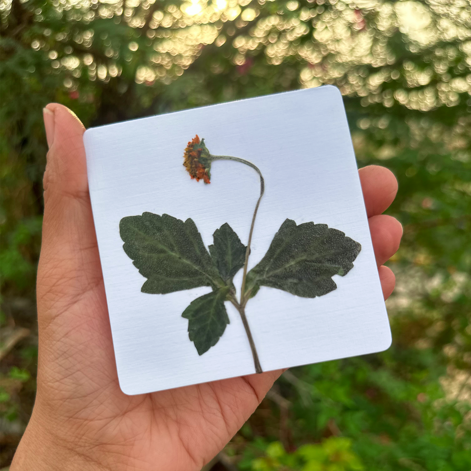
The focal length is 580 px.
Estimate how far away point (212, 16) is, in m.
0.255
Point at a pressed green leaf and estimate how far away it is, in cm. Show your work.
Pixel: (304, 259)
Edge pixels: (246, 277), (359, 243)
Apparent size = √((359 − 246)² + (277 − 243)²) = 118 px
Physical size ≈ 4.1 cm
Distance from the camera = focal length × physical size / apparent size = 580 × 4.1 / 118 = 20.2 cm
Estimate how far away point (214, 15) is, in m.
0.256
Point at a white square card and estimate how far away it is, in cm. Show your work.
Pixel: (216, 215)
Edge pixels: (213, 107), (251, 373)
Apparent size = √((251 − 213)² + (373 − 107)²) = 269 px
Physical size ≈ 9.5 cm
Distance from the camera = focal length × physical size / apparent size = 580 × 9.5 / 269 = 20.5 cm
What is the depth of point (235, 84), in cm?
27.9
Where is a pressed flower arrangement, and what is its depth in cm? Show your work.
Pixel: (228, 255)
Edge pixels: (123, 247), (349, 270)
Apparent size = √((349 − 123)² + (270 − 247)²) = 227 px
Physical size ≈ 8.0 cm
Distance from the camera = focal length × physical size / apparent size = 580 × 8.0 / 227 = 20.4 cm
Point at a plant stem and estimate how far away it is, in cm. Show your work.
Pixel: (242, 288)
Edge pixels: (242, 158), (256, 371)
Apparent size = √((256 − 242)² + (371 − 158)²) = 213 px
Physical size ≈ 7.5 cm
Distance from the camera = focal length × physical size / apparent size = 580 × 7.5 / 213 = 20.4 cm
